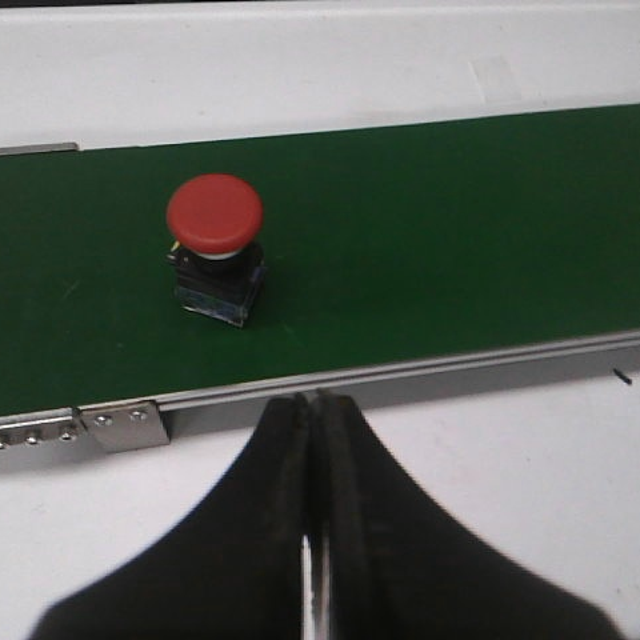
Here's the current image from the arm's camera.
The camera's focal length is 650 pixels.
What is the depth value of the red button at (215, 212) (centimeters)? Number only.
26

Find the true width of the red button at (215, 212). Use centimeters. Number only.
4

